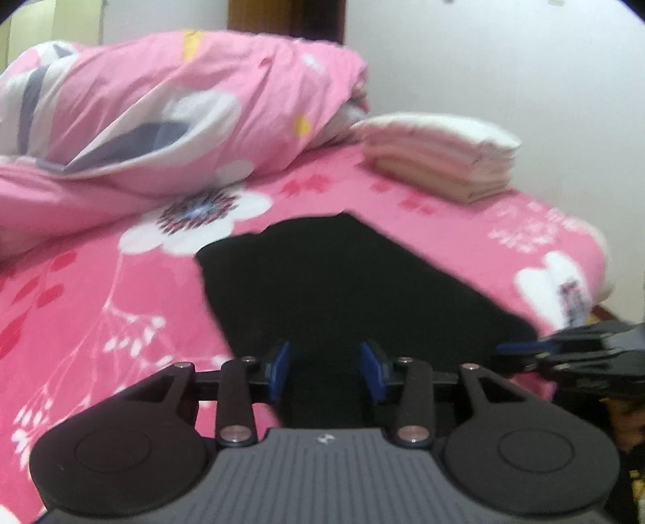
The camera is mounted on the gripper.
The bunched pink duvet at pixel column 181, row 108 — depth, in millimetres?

Roughly 371 millimeters

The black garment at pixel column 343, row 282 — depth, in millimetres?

Roughly 268 millimeters

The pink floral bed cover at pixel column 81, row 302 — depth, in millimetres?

Roughly 255 millimeters

